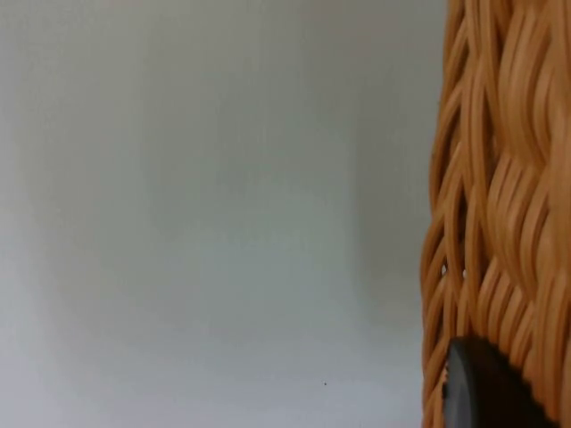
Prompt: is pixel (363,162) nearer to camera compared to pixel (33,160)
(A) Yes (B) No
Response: B

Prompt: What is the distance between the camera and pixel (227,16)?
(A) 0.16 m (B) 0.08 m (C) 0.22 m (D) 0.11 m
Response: C

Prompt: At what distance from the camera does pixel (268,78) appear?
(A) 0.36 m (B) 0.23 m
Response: B

